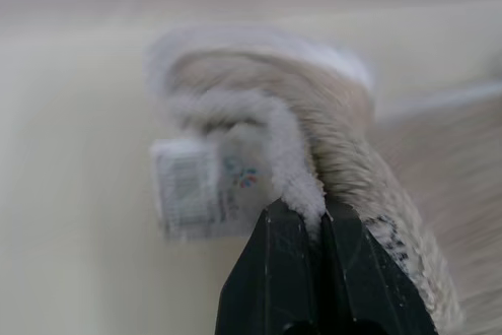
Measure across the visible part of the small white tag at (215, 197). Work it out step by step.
Physical size ≈ 2.6 cm
Opposite edges: (211, 139), (218, 236)
Size in pixels = √((218 − 211)² + (236 − 139)²) = 97 px
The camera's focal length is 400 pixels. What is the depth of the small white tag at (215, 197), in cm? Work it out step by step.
Depth = focal length × physical size ÷ size in pixels = 400 × 2.6 ÷ 97 = 10.7 cm
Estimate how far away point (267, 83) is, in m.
0.11
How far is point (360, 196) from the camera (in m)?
0.10
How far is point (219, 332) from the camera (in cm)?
6.2
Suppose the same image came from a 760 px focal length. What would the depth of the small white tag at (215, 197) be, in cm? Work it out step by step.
Depth = focal length × physical size ÷ size in pixels = 760 × 2.6 ÷ 97 = 20.4 cm
